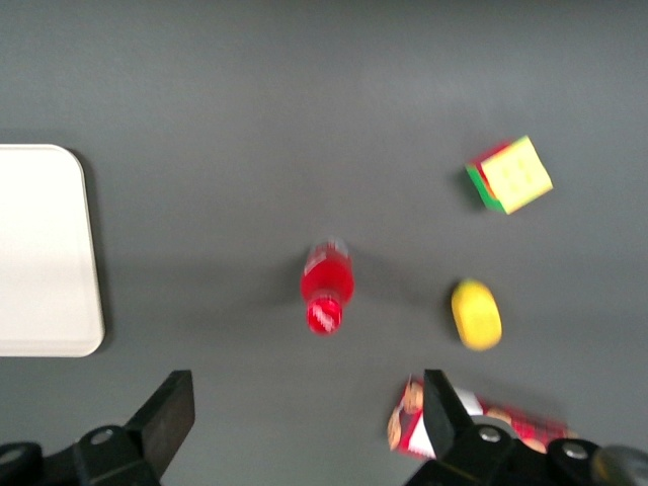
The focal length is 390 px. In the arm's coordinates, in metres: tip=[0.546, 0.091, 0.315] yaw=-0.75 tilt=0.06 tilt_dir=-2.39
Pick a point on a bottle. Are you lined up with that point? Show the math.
Bottle: pixel (327, 277)
Spot straight below the gripper: (323, 235)
Error right in the picture ≈ 0.006 m
Error up in the picture ≈ -0.017 m
Picture right, in the arm's axes = (cos(yaw), sin(yaw)) = (cos(-0.75), sin(-0.75)) = (0.732, -0.682)
Picture up, in the arm's axes = (-sin(yaw), cos(yaw)) = (0.682, 0.732)
Move = error right × picture right + error up × picture up = 0.006 × (0.732, -0.682) + (-0.017) × (0.682, 0.732) = (-0.007, -0.017) m
Target = tip + move = (0.546, 0.091) + (-0.007, -0.017) = (0.539, 0.074) m
Distance to move = √((-0.007)² + (-0.017)²) = 0.018 m
Lined up (within 0.02 m)? 0.018 < 0.02, so yes
